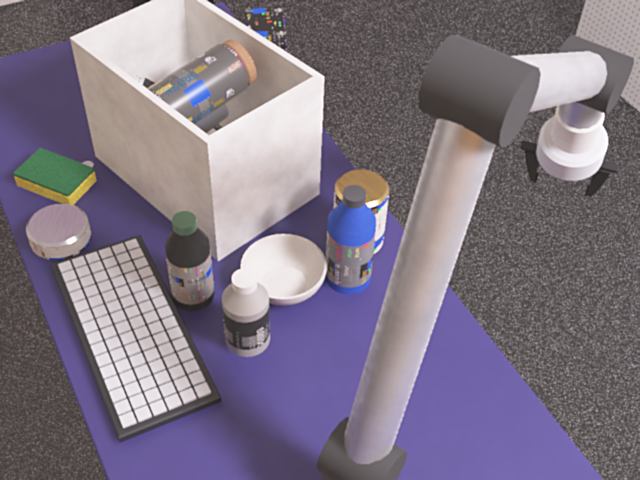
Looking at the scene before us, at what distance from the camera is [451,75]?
65.5 cm

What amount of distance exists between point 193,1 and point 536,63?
2.266 feet

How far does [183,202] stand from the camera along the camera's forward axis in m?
1.210

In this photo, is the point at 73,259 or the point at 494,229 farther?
the point at 494,229

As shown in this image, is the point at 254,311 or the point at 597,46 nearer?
the point at 597,46

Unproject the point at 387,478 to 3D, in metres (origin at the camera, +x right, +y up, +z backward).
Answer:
(0.069, -0.244, -0.887)

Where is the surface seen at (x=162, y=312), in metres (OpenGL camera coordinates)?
(-0.207, -0.095, -1.141)

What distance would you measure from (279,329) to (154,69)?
473 millimetres

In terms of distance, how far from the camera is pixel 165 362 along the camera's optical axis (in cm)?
108.7

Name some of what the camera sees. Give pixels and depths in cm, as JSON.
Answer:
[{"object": "can", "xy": [58, 231], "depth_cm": 120.8}]

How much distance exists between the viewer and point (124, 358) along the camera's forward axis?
1093mm

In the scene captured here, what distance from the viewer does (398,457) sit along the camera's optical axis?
0.886 m

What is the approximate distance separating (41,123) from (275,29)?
0.417m

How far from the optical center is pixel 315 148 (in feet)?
4.086

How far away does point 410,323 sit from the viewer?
2.555ft

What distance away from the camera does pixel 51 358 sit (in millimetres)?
2205

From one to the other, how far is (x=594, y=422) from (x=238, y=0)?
6.843 feet

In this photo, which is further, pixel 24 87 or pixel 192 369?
pixel 24 87
